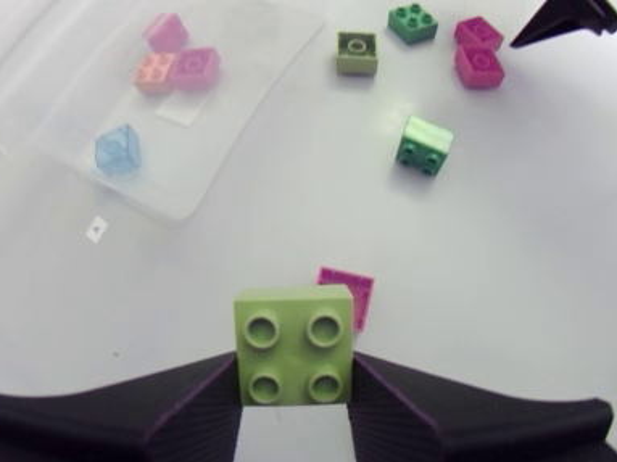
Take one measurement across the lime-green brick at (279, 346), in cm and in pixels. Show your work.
Real size ≈ 3.0 cm
Edge pixels: (238, 349), (350, 342)
Apparent size = √((350 − 238)² + (349 − 342)²) = 112 px
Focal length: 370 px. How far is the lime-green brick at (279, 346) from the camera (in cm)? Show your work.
Depth = focal length × real size / apparent size = 370 × 3.0 / 112 = 9.9 cm
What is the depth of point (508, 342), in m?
0.206
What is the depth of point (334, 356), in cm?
9.6
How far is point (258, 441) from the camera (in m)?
0.211
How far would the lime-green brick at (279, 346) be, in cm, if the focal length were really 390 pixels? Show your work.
Depth = focal length × real size / apparent size = 390 × 3.0 / 112 = 10.4 cm
